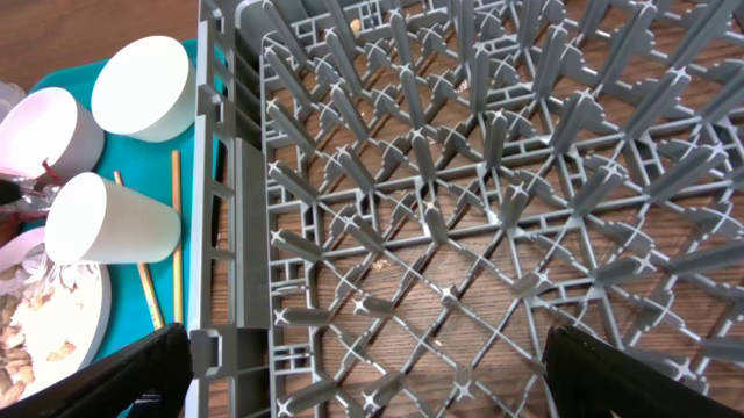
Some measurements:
[request] If the jaws kept going straight ahead, would they pass within 0.05 m of the grey dish rack @ (234, 139)?
[reply] nope
[request] How much further along its pointing direction must the tool tip go to reach the level of the grey dish rack @ (234, 139), in m? Tell me briefly.
[reply] The grey dish rack @ (234, 139): 0.246 m.
